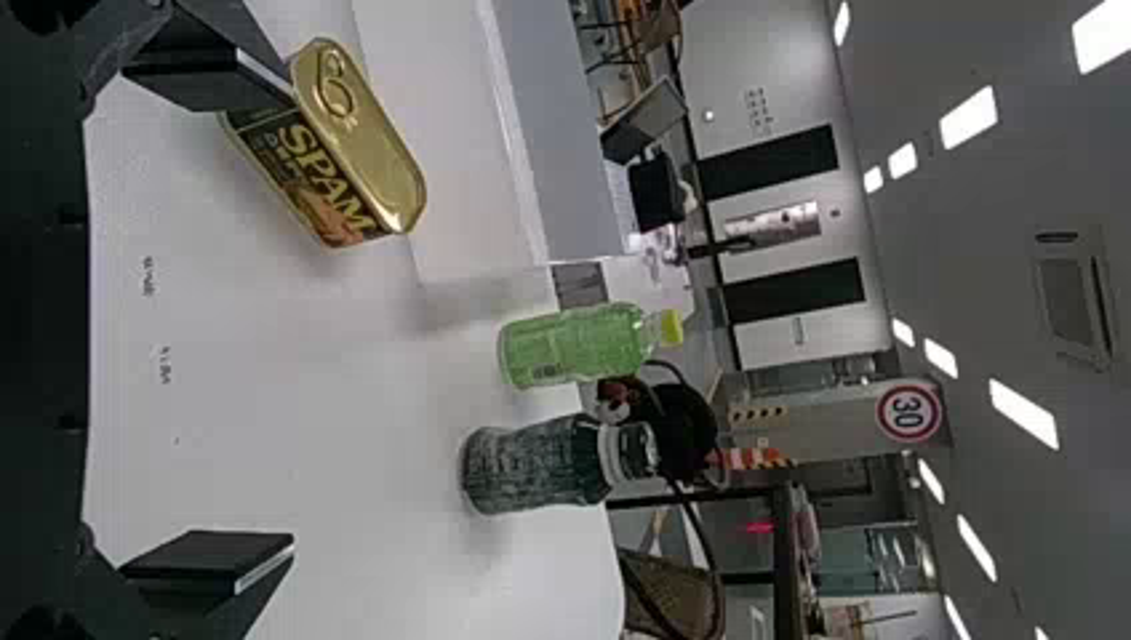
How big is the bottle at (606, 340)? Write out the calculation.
True size ≈ 15.5 cm
Edge pixels: (499, 357), (681, 329)
Apparent size = √((681 − 499)² + (357 − 329)²) = 184 px
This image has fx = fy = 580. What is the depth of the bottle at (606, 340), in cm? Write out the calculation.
Depth = focal length × true size / apparent size = 580 × 15.5 / 184 = 48.9 cm
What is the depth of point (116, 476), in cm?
20.5
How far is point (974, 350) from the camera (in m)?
5.255
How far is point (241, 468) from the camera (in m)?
0.252
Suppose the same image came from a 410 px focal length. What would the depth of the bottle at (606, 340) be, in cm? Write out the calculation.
Depth = focal length × true size / apparent size = 410 × 15.5 / 184 = 34.5 cm
